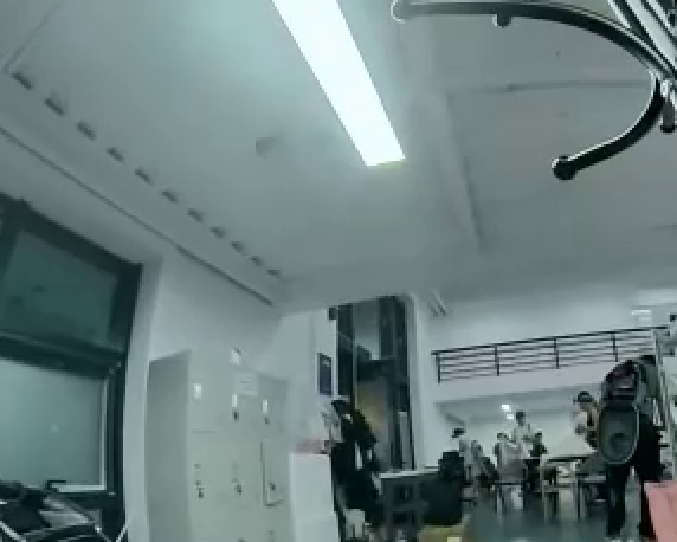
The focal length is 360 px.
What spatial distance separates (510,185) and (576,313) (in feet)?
8.985

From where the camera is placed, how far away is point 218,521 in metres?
1.869

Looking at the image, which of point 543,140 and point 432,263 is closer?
point 543,140

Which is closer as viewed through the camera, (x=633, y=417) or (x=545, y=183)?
(x=633, y=417)

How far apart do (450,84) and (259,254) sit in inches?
81.49

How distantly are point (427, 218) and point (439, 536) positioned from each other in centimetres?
248.8

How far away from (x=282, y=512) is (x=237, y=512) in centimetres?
44.5

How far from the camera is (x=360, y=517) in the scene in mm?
3276

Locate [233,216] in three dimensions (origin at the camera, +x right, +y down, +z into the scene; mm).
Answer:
(-755, -399, 2888)

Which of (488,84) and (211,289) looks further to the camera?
(211,289)

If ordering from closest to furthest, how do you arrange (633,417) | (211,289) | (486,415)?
(633,417)
(211,289)
(486,415)

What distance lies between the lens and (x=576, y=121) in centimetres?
178.0

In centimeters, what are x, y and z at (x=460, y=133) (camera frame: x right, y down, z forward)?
(61.7, -80.5, 204.3)

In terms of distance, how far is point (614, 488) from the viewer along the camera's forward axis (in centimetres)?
165.8

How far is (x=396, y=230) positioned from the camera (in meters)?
2.913

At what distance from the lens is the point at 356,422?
371.1cm

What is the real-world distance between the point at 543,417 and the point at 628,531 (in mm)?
2206

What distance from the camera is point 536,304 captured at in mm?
4254

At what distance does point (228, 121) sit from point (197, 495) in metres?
1.971

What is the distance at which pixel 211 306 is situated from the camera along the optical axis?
2.980 meters

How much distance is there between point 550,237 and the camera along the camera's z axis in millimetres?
2676

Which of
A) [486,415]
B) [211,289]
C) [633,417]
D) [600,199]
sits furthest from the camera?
[486,415]

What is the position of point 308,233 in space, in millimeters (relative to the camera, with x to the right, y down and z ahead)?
(-226, -288, 3042)
